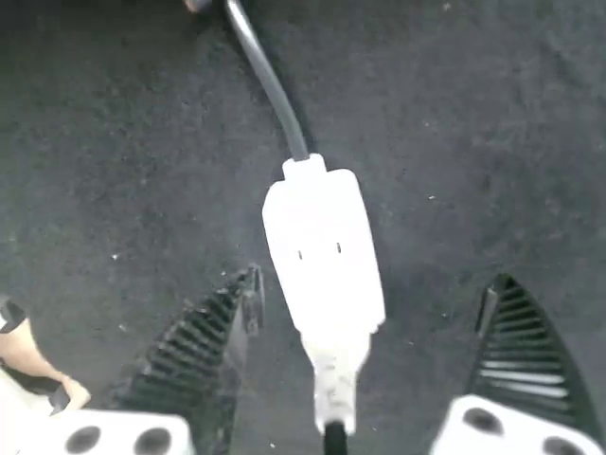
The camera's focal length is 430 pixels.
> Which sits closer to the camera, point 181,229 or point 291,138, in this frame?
point 291,138
